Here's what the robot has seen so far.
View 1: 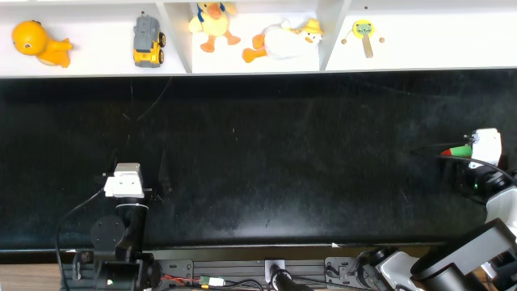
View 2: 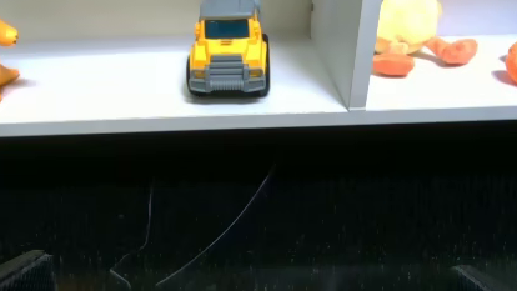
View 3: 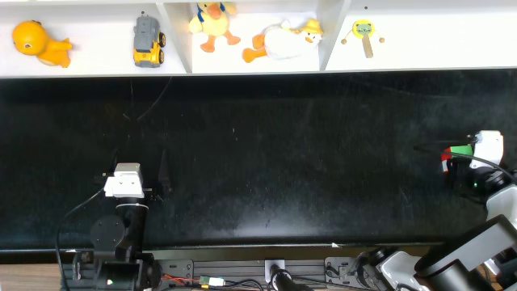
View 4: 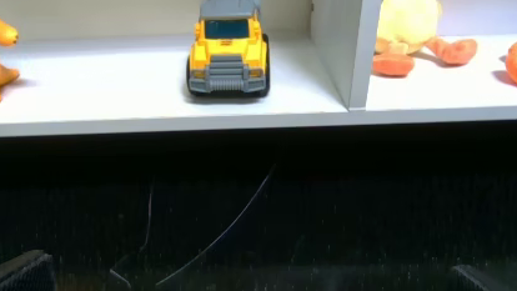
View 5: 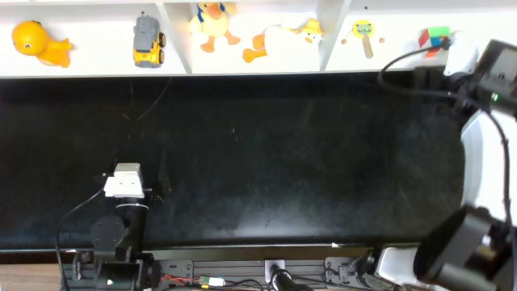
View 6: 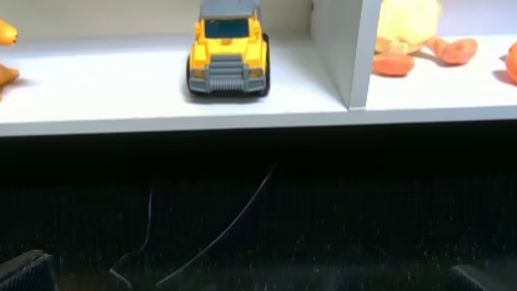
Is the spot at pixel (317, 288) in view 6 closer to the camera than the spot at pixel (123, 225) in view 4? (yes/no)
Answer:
Yes.
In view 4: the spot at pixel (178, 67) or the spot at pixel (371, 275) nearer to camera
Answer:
The spot at pixel (371, 275).
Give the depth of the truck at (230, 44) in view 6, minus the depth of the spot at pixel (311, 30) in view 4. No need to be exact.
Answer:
-14 centimetres.
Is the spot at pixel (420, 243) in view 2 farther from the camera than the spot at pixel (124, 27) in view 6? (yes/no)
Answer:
No.
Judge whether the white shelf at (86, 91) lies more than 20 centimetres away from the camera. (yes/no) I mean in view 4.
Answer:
Yes.
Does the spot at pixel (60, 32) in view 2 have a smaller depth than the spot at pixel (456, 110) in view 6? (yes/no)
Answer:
No.
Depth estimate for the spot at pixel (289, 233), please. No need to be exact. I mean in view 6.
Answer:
Approx. 33 centimetres.
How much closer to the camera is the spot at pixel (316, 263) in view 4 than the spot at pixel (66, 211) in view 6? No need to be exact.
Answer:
5 centimetres.
